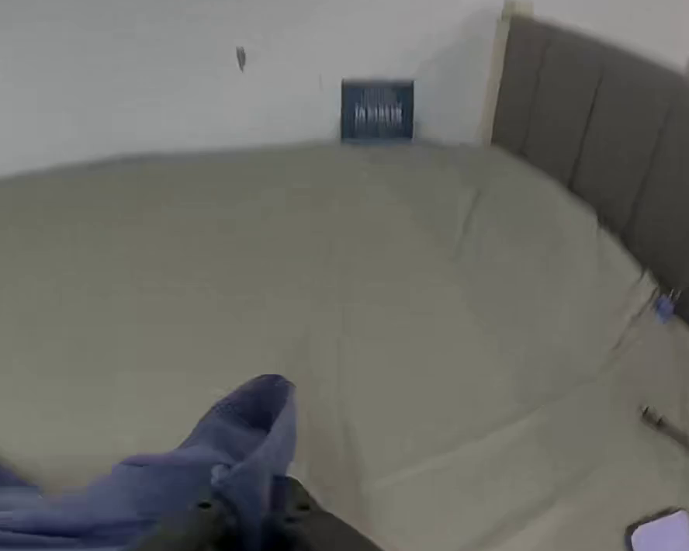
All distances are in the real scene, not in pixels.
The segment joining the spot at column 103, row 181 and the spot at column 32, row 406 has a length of 534 mm.
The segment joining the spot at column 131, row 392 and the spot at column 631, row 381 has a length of 528 mm.
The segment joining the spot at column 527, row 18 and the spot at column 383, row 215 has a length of 590 mm.
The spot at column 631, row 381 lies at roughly 424 mm from the camera.
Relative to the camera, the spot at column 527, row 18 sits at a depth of 807 mm.
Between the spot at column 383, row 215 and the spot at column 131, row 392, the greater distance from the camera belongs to the spot at column 383, row 215.
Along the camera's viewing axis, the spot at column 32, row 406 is 341 mm out.
